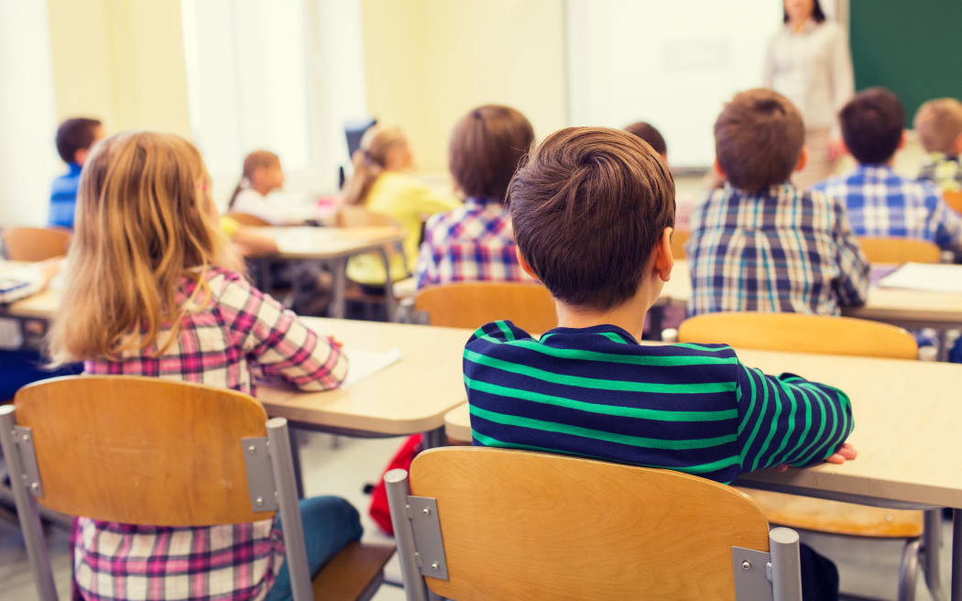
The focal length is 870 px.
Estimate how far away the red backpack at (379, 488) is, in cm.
243.0
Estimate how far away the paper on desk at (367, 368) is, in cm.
173.5
